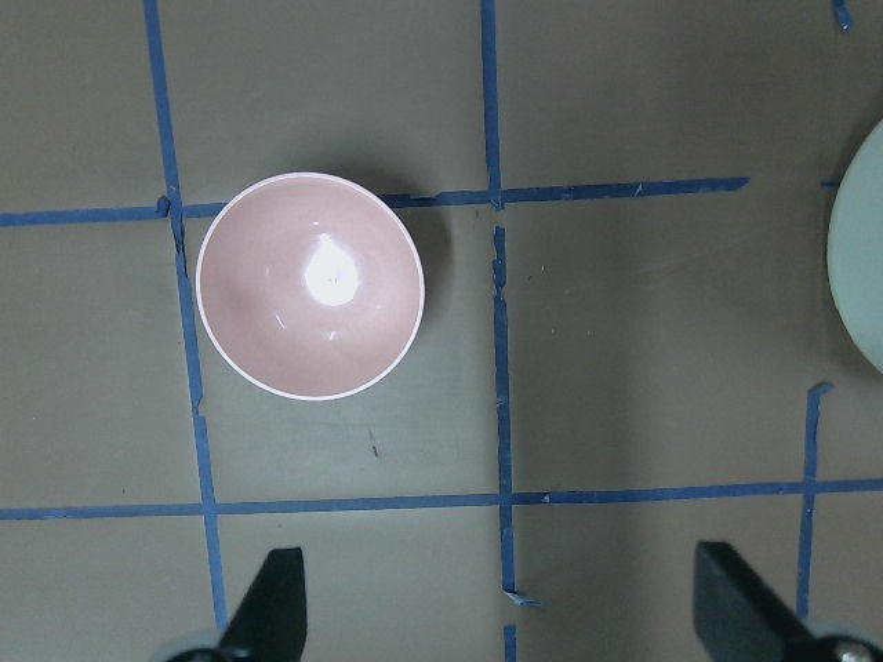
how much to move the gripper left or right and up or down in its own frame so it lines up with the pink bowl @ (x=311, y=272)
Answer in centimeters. 11.3 cm to the left and 6.9 cm up
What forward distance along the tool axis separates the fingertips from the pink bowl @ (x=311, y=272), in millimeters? 325 mm
